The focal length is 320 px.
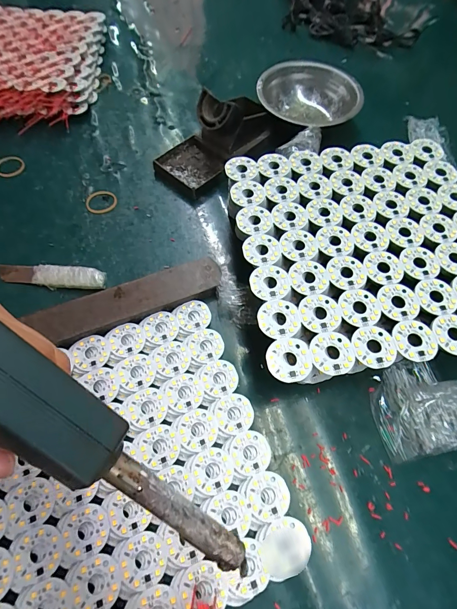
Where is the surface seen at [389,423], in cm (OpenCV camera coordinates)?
(13.2, 9.8, 26.2)

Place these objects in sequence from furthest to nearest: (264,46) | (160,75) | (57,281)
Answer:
(264,46), (160,75), (57,281)

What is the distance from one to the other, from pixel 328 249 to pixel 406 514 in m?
0.207

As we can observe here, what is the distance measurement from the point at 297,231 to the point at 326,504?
0.212 m

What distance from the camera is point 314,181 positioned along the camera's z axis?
0.293m

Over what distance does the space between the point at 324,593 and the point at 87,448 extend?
0.679 ft

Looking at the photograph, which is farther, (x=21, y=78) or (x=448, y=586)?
(x=21, y=78)

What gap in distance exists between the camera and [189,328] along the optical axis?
0.287m

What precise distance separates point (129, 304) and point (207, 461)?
0.146 metres

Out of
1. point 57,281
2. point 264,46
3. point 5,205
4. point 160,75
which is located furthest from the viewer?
point 264,46

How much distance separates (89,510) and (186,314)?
16.2cm

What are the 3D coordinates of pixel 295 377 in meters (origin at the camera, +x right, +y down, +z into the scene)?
(0.045, 0.049, 0.216)

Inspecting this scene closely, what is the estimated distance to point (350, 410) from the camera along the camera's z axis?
26.7 centimetres

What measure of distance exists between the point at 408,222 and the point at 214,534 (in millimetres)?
272

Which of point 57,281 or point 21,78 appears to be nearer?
point 57,281

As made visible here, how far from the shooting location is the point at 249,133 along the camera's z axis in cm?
37.3

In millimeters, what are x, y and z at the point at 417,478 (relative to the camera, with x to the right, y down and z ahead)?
(145, 134, 245)

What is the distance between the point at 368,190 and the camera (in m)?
0.290

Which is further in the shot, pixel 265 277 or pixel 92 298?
pixel 92 298

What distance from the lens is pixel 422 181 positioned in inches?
11.59

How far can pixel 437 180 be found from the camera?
0.969 ft

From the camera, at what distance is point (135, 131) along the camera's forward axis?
0.407 metres

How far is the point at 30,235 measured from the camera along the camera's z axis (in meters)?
0.332
